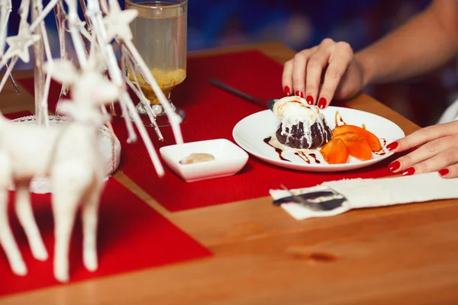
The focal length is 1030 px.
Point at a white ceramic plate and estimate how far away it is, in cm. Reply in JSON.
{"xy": [270, 124], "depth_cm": 147.9}
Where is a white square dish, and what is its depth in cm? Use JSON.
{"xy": [205, 168], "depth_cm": 130.1}
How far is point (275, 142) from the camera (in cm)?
143.1
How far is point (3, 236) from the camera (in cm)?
109.2
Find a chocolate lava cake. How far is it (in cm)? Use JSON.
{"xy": [301, 124], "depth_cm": 139.6}
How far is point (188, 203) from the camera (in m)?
1.256
